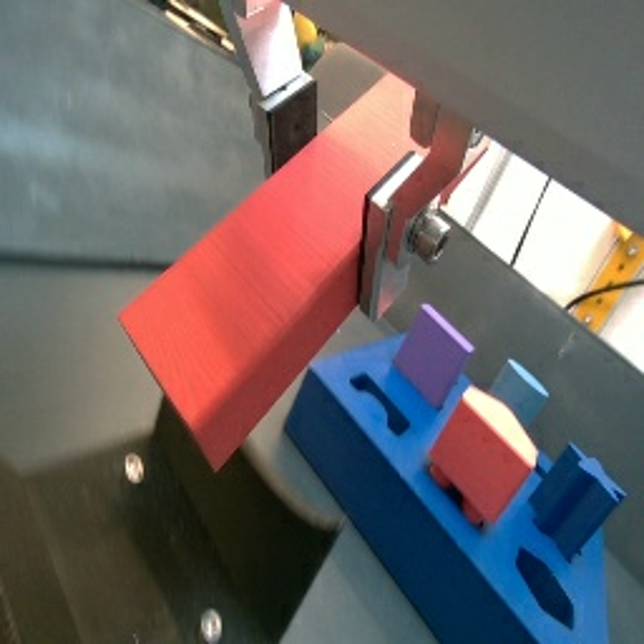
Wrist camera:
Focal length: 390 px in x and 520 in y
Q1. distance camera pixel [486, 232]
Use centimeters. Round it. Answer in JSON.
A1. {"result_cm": 62}

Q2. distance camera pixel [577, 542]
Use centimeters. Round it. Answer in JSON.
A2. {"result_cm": 29}

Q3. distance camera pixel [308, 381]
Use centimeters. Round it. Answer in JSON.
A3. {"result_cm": 30}

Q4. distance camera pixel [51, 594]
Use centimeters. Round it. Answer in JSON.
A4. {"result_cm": 15}

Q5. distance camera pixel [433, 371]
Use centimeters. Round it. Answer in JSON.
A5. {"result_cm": 35}

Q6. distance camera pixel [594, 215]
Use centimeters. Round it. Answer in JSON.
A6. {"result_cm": 54}

